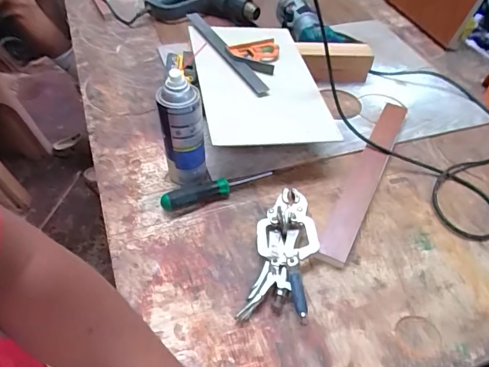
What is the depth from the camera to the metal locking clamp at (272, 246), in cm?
58.3
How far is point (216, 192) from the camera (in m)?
0.642
